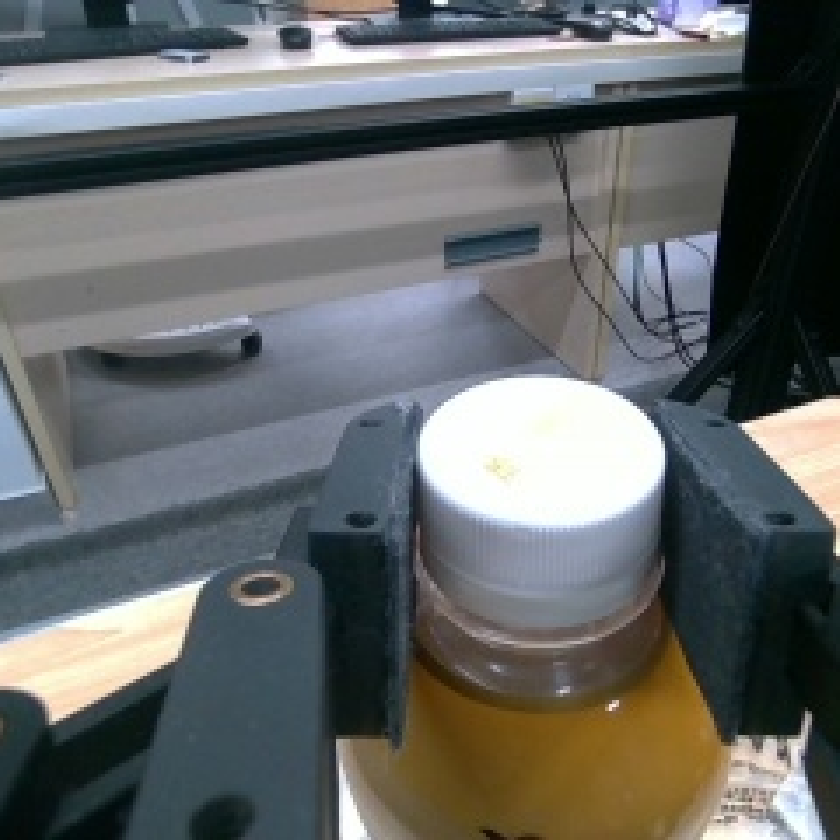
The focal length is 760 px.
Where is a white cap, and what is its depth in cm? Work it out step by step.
Position in the image: (502, 502)
Edges: (421, 504), (659, 504)
Apparent span = 659 - 421 = 238 px
True span ≈ 2.6 cm
Distance = focal length × true span / apparent span = 760 × 2.6 / 238 = 8.3 cm
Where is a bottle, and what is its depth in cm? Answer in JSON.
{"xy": [561, 747], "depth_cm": 8.1}
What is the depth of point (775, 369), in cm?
148.8
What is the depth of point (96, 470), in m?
1.544
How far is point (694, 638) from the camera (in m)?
0.084
